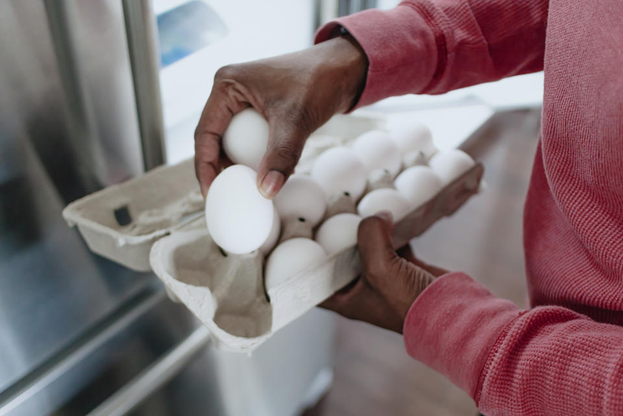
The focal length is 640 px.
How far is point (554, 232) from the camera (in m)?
0.40
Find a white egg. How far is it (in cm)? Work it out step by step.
Location: (238, 211)
Edges: (231, 166), (244, 253)
Apparent span = √((244 − 231)² + (253 − 166)²) = 88 px
Physical span ≈ 5.5 cm
Depth = focal length × physical span / apparent span = 640 × 5.5 / 88 = 40.0 cm
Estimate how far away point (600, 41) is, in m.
0.34
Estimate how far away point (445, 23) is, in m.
0.46
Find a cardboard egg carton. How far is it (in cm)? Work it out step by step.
Location: (225, 278)
Edges: (92, 249), (478, 187)
Apparent span = √((478 − 92)² + (249 − 187)²) = 391 px
Physical span ≈ 26.9 cm
Depth = focal length × physical span / apparent span = 640 × 26.9 / 391 = 44.0 cm
